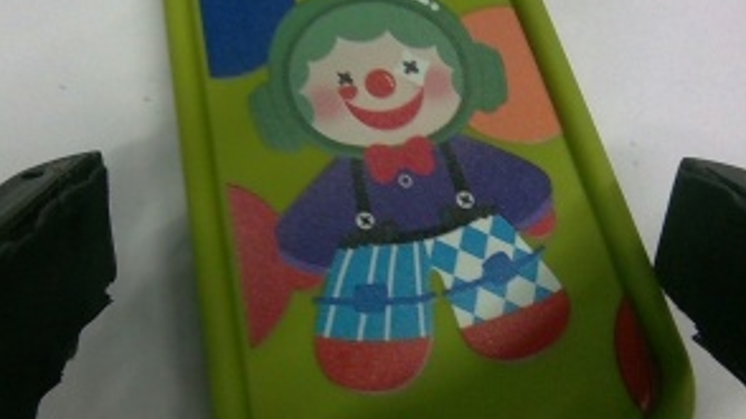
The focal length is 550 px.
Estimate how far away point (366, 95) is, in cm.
10.4
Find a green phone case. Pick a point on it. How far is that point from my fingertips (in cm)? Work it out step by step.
Where the fingertips would meet: at (379, 192), depth ≈ 11.4 cm
Green phone case: at (437, 321), depth ≈ 9.0 cm
Forward = object depth - fingertip depth = 9.0 - 11.4 = -2.4 cm
Right of the fingertips ≈ 0.8 cm
Down from the fingertips ≈ 1.9 cm
Distance = √(forward² + right² + down²) = √((-2.4)² + 0.8² + 1.9²) = 3.2 cm
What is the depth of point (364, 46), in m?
0.108
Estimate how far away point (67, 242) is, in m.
0.074
